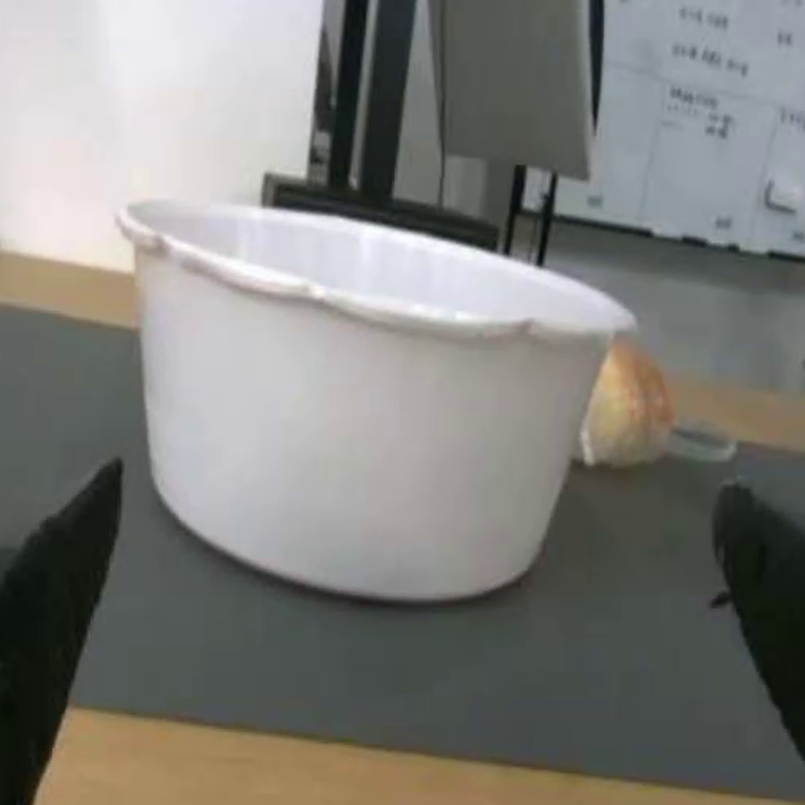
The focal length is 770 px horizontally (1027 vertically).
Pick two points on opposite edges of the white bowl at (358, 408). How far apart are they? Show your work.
Actual size ≈ 17.1 cm
Edges: (143, 360), (570, 457)
Size in pixels = √((570 − 143)² + (457 − 360)²) = 438 px
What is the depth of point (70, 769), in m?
0.204
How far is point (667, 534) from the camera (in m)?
0.412
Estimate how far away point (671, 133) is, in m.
2.796
